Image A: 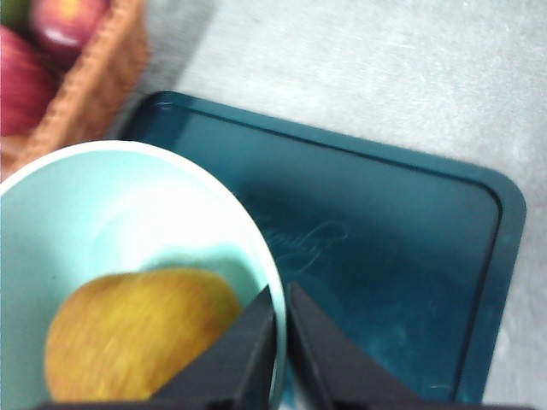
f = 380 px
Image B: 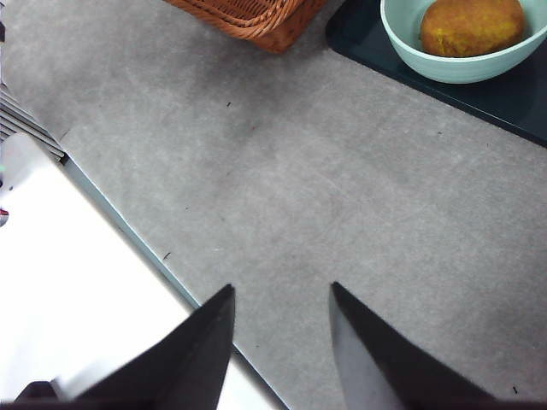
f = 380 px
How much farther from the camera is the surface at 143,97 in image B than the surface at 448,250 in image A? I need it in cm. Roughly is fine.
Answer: 21 cm.
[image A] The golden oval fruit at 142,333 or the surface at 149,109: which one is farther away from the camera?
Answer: The surface at 149,109.
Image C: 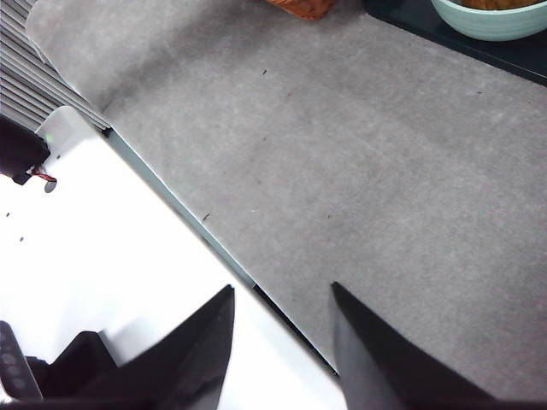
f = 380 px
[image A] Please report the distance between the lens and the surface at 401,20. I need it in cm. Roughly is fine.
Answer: 28 cm.
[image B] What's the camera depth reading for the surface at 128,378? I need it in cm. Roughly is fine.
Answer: 7 cm.
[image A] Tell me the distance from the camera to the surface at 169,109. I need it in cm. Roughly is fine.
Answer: 29 cm.
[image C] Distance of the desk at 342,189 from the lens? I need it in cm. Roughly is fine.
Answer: 31 cm.
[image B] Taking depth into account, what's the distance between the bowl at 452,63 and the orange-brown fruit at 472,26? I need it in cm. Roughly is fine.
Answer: 4 cm.
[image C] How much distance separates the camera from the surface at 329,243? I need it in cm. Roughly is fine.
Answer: 30 cm.
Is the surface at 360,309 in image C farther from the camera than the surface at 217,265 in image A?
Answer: No.
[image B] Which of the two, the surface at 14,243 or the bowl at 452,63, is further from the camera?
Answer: The surface at 14,243.
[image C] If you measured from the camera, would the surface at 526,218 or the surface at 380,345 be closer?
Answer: The surface at 380,345.
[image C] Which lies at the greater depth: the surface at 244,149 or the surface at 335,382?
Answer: The surface at 244,149.
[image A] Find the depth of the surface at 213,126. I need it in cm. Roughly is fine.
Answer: 28 cm.
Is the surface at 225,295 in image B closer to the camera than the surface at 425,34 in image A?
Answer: Yes.
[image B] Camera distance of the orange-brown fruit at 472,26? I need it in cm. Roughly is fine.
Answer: 27 cm.
